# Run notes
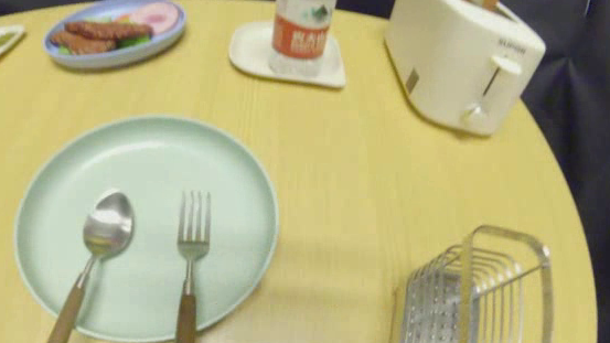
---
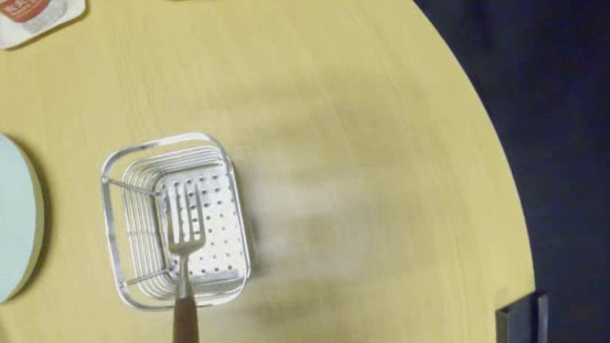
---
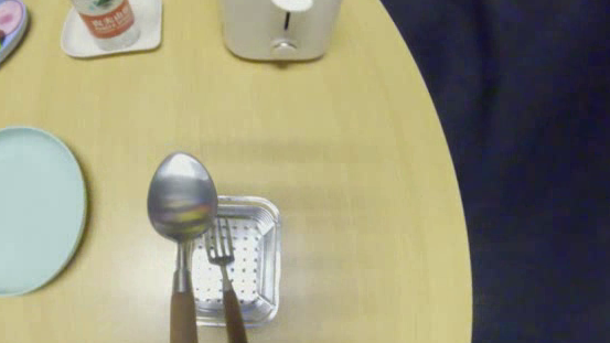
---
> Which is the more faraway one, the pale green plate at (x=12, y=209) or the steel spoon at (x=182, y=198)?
pale green plate
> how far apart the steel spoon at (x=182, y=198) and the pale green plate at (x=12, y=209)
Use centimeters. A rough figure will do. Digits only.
28
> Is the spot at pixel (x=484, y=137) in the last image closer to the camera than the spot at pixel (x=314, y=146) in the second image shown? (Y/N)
N
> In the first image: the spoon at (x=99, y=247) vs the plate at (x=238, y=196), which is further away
plate
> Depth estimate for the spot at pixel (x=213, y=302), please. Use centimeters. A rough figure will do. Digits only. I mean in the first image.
21
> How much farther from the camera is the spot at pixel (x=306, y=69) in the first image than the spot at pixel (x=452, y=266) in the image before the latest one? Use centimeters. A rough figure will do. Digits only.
13
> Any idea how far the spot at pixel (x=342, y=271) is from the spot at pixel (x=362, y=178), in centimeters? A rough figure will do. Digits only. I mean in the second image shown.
8
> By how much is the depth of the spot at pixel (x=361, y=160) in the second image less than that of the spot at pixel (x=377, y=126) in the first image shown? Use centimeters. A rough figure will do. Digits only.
10
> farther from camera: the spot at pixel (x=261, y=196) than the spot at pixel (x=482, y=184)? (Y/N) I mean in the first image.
N
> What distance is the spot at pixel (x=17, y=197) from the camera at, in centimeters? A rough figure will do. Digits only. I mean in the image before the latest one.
25
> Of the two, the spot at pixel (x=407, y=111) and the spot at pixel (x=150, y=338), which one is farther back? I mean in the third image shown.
spot at pixel (x=407, y=111)
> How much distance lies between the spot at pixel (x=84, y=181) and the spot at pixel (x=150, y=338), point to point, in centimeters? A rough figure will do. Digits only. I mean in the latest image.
20
